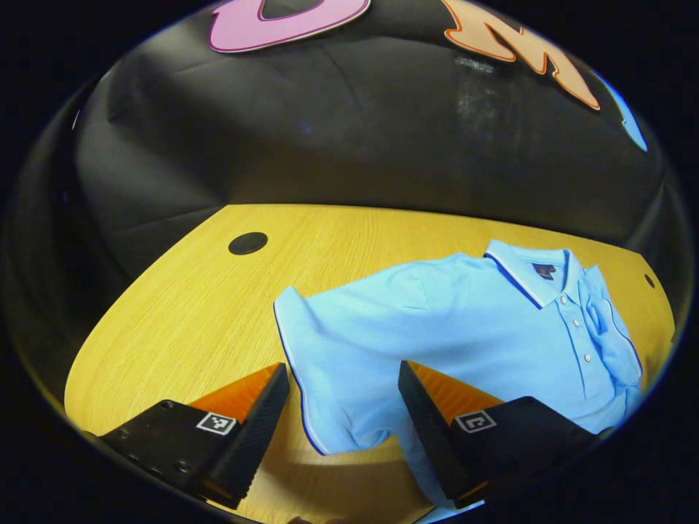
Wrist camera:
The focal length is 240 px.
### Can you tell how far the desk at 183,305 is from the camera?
approx. 18.2cm

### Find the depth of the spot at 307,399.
approx. 12.1cm

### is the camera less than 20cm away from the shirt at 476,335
yes

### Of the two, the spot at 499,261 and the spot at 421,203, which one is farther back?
the spot at 421,203

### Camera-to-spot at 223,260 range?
approx. 23.9cm

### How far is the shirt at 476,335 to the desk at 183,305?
approx. 26.3cm

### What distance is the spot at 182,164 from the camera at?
approx. 27.9cm

